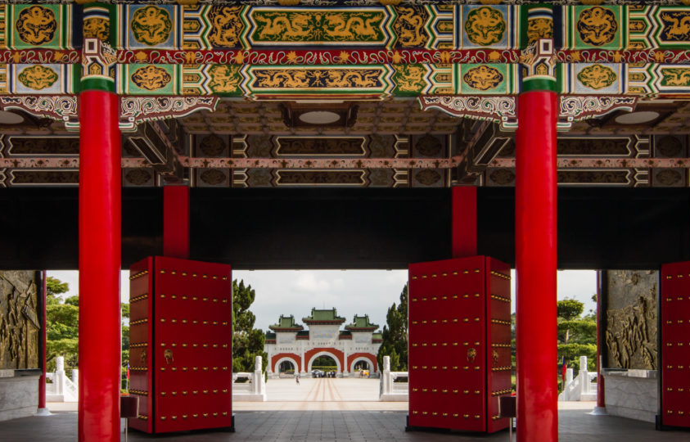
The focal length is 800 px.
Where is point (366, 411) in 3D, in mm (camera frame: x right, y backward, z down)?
(440, -16818, 3960)

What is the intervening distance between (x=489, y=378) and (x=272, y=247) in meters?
4.16

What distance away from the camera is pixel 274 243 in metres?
13.5

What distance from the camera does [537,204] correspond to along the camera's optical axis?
8524 millimetres

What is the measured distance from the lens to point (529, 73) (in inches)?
343

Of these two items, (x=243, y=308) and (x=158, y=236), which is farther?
(x=243, y=308)

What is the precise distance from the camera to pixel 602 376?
53.9 ft

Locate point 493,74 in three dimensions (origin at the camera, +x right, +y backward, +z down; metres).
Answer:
(1.63, -8.82, -1.61)

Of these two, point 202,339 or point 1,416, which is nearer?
point 202,339

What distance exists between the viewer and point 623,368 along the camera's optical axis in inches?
609

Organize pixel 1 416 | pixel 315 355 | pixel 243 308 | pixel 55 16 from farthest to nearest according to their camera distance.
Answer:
1. pixel 315 355
2. pixel 243 308
3. pixel 1 416
4. pixel 55 16

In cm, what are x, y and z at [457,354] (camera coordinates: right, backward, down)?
(170, -1219, 201)

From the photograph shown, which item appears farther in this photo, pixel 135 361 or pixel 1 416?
pixel 1 416

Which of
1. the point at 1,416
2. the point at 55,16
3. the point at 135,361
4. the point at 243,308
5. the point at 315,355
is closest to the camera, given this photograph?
the point at 55,16

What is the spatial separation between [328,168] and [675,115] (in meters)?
5.40

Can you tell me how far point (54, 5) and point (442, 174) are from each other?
7.01m

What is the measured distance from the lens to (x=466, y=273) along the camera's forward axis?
477 inches

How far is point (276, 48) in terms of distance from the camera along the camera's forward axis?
8.71 m

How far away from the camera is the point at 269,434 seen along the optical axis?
39.3ft

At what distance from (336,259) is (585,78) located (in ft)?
19.5

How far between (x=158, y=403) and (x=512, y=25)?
7009 millimetres

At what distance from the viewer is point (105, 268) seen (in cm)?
834

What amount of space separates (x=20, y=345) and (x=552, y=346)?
10898 millimetres
